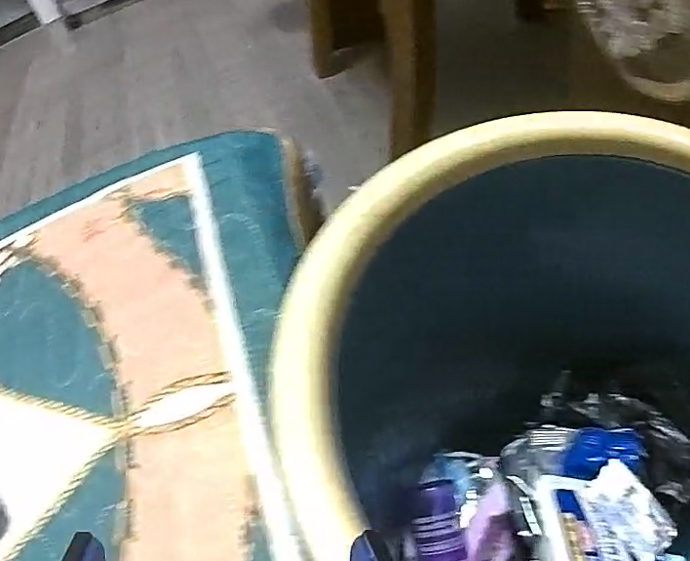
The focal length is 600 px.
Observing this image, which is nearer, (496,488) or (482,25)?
(496,488)

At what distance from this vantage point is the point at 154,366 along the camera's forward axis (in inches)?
9.34

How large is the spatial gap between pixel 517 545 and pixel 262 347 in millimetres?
207

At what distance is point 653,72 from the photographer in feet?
0.826

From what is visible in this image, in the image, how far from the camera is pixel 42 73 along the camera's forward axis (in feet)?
3.736

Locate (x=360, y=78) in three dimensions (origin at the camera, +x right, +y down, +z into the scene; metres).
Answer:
(0.031, -0.292, 0.835)

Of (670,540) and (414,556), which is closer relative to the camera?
(670,540)

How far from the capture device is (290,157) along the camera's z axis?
371 millimetres

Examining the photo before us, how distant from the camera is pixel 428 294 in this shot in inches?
10.55

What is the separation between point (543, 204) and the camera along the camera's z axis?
10.68 inches

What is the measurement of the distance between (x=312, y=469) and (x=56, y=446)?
0.125 m

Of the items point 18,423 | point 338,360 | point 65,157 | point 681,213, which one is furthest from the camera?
point 65,157

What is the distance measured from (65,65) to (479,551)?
3.985 ft

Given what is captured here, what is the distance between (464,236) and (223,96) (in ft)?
2.278

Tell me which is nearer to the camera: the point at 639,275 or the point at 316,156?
the point at 639,275

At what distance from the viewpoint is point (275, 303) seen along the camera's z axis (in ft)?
0.813

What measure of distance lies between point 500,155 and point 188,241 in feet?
0.494

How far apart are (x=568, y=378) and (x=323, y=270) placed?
19.6 cm

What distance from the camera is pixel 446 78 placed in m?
0.805

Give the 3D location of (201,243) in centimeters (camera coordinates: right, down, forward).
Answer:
(-6.8, -1.9, 28.1)

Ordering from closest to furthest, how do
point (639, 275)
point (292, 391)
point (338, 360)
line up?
1. point (292, 391)
2. point (338, 360)
3. point (639, 275)

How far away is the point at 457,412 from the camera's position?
345 millimetres

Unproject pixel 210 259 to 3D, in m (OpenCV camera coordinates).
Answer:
(-0.061, -0.011, 0.272)
